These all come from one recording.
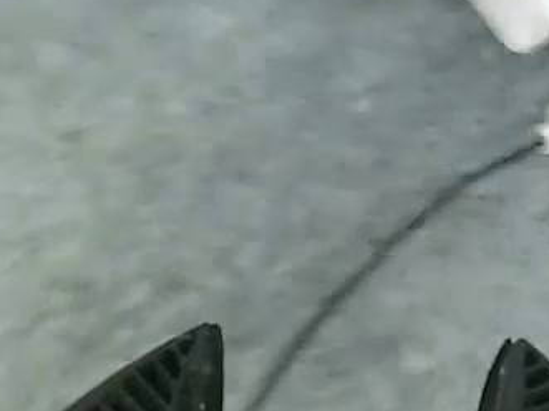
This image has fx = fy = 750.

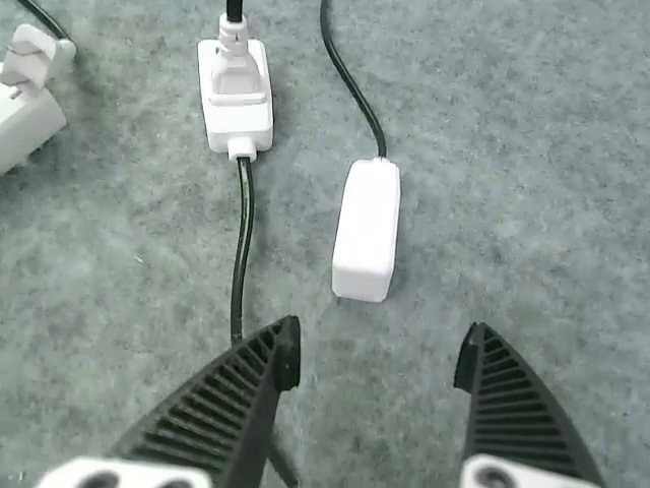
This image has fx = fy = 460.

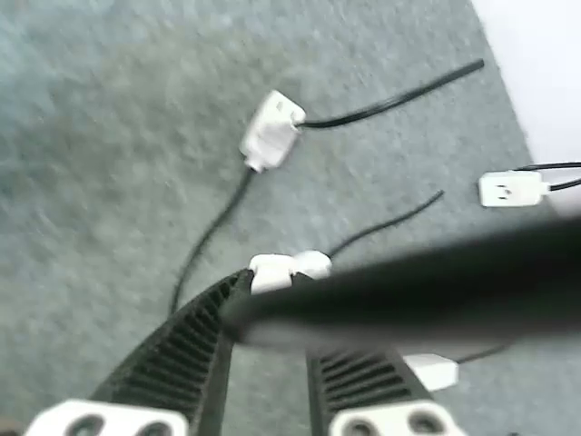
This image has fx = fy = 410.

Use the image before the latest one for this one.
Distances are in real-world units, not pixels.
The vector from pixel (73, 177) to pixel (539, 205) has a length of 20.6 cm.
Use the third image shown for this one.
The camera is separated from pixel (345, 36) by 35.7 cm.
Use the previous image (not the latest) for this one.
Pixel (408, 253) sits 19.4 cm from the camera.
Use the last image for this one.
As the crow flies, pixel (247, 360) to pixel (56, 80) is 21.6 cm.
